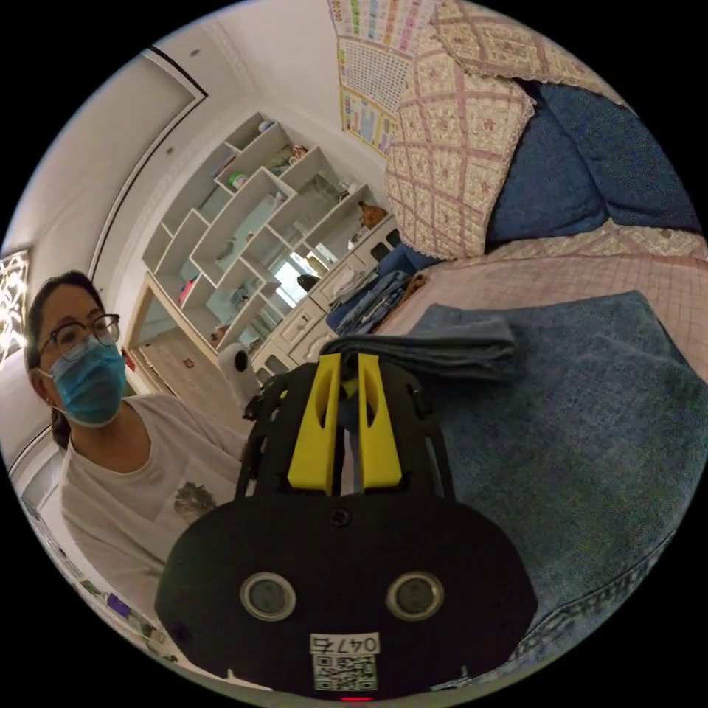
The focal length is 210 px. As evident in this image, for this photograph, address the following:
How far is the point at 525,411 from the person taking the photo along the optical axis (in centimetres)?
19.2

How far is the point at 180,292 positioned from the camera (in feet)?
7.61

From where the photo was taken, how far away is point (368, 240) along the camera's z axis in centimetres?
200.2

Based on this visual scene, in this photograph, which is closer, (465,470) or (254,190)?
(465,470)

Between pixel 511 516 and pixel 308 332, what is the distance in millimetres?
2327

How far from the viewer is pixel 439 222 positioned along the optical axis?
0.78 meters

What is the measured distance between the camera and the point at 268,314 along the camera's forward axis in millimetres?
2731

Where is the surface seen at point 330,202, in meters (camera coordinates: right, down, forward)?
(-0.399, -2.350, 2.608)

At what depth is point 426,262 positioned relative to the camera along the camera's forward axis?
1.26 m

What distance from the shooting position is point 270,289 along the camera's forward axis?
241.6 cm

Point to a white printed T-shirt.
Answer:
(155, 472)

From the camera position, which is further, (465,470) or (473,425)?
(473,425)

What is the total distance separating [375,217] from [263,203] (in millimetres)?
1798

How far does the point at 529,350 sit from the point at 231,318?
3468 mm

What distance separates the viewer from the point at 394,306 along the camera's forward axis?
1.19 meters

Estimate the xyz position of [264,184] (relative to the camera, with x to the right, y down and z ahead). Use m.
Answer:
(-1.199, -2.249, 1.958)

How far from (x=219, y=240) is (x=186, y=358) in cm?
230.5

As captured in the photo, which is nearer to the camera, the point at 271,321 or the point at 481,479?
the point at 481,479
